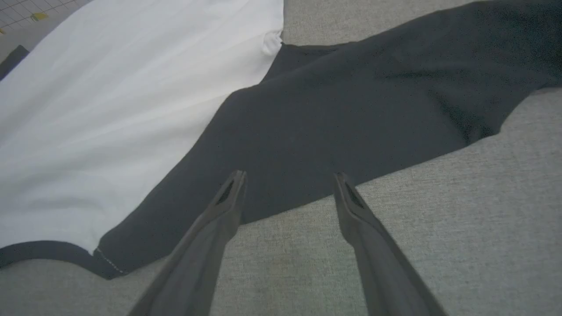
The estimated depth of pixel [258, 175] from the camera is 0.167 m.
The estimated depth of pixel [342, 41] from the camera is 0.196 m.
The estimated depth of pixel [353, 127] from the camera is 0.168 m.
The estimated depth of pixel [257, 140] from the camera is 0.174 m.
